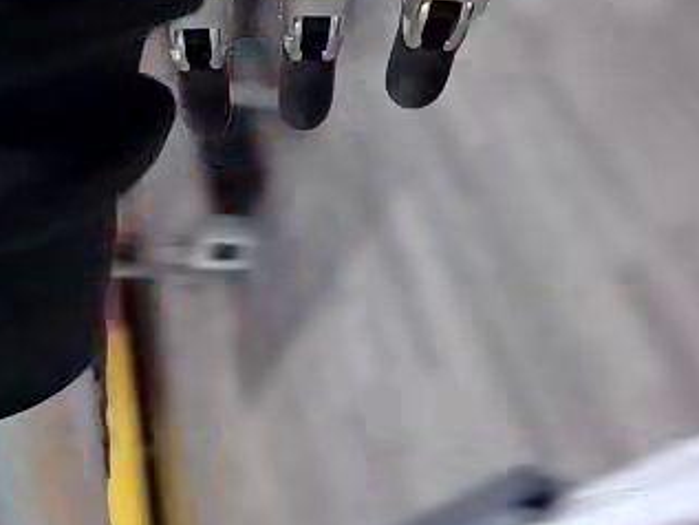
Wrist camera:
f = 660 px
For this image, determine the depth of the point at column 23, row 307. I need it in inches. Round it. 2 inches.
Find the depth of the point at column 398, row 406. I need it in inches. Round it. 42 inches.
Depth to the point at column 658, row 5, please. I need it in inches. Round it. 31 inches.
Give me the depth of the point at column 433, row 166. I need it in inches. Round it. 40 inches.
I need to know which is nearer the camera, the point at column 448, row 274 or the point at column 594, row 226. The point at column 594, row 226.
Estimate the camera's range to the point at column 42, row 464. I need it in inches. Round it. 3 inches.
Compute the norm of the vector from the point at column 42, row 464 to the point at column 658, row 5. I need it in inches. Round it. 33 inches.
